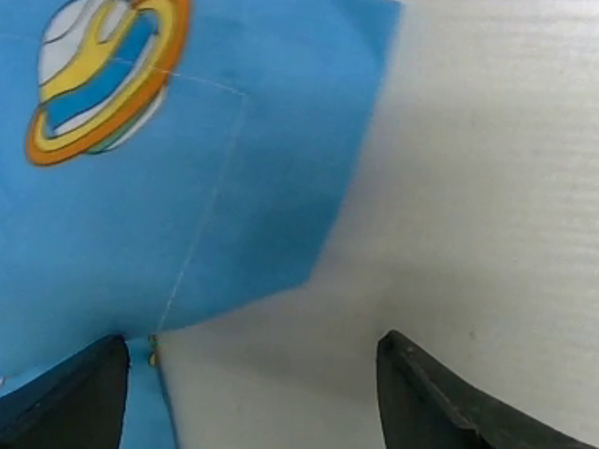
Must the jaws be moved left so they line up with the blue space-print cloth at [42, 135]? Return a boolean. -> true
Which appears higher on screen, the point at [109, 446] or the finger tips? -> the finger tips
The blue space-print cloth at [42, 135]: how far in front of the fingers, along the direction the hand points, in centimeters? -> 4.6 cm
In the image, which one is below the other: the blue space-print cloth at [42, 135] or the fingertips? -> the fingertips
